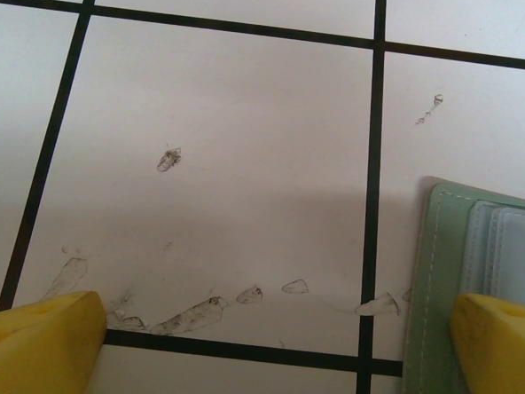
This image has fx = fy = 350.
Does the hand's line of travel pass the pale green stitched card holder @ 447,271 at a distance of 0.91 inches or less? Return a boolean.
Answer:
False
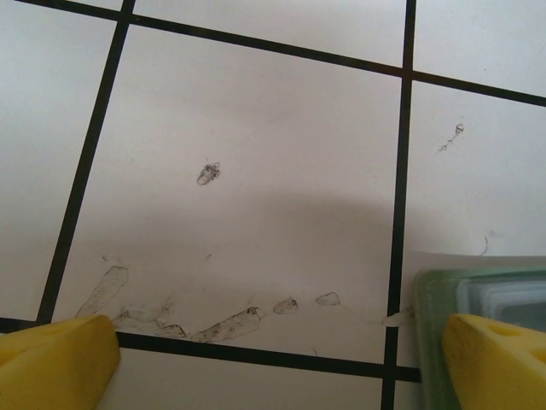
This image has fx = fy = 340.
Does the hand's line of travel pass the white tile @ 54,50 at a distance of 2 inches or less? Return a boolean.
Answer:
False
